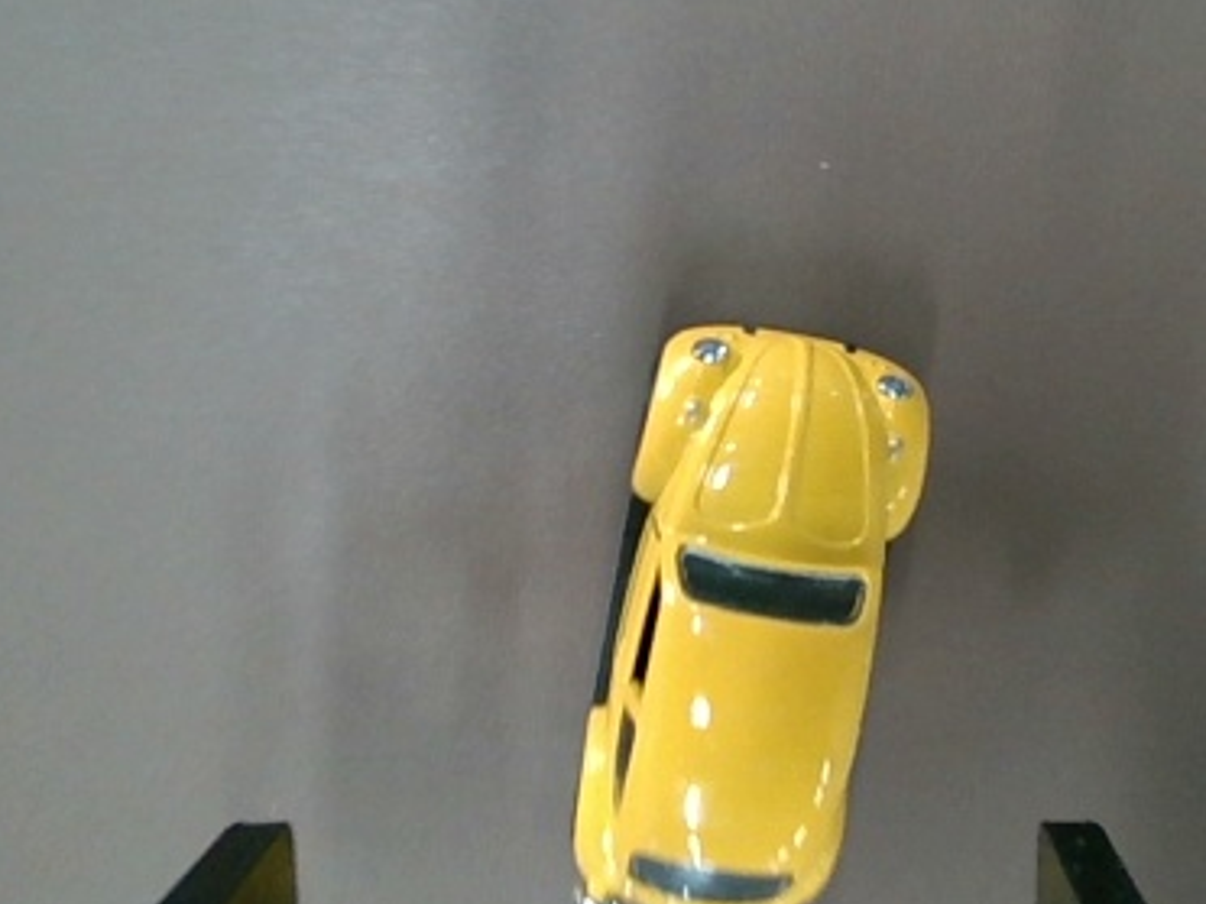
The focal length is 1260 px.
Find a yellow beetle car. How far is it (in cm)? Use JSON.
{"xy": [779, 468], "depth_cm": 19.8}
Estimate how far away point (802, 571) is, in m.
0.195
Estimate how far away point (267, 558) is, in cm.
21.8
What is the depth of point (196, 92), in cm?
20.8
